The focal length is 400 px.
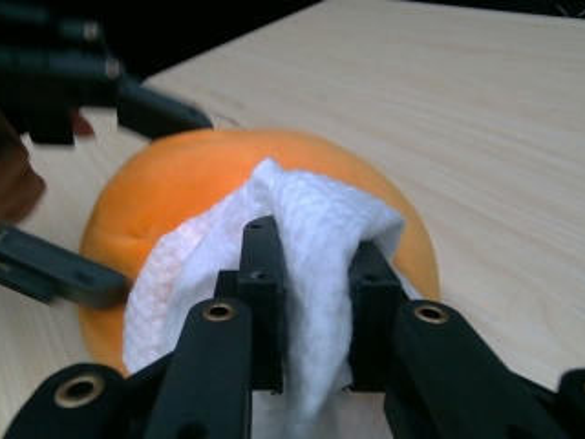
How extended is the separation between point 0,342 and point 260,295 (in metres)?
0.224

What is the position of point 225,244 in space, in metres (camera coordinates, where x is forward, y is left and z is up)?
(0.099, 0.017, -0.006)

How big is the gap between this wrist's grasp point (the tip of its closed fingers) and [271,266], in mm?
36

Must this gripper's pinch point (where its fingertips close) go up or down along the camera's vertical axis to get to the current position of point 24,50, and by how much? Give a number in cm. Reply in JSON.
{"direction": "up", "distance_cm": 7.2}

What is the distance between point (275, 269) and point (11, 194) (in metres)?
0.157

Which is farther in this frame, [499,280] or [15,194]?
[499,280]

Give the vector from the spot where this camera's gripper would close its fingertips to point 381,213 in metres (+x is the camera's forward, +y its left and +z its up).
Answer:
(-0.014, -0.022, 0.008)

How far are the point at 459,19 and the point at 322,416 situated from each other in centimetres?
51.1

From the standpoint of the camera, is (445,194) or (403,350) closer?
(403,350)

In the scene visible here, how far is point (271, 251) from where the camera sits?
8.3 cm

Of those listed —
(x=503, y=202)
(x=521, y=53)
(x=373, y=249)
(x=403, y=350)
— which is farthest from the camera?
(x=521, y=53)

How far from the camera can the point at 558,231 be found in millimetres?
226

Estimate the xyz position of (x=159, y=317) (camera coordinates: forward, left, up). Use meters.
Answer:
(0.097, 0.033, -0.025)

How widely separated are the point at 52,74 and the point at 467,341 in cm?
15.8

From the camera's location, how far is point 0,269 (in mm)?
108

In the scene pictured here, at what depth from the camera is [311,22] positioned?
0.544 metres

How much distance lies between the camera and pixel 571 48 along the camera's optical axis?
0.379 metres

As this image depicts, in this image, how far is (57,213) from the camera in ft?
0.991

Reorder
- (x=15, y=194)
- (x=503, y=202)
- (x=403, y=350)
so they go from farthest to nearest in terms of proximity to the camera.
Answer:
(x=503, y=202), (x=15, y=194), (x=403, y=350)

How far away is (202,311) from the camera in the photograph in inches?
2.66

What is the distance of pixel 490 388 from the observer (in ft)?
0.174

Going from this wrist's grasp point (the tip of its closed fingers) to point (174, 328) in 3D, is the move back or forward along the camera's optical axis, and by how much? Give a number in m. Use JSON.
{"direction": "back", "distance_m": 0.017}

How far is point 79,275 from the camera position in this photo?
107mm

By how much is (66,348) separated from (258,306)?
187 millimetres

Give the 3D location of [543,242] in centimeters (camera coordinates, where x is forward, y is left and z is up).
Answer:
(22.2, -13.3, -1.2)

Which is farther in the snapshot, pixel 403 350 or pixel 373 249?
pixel 373 249

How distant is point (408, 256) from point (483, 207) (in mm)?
136
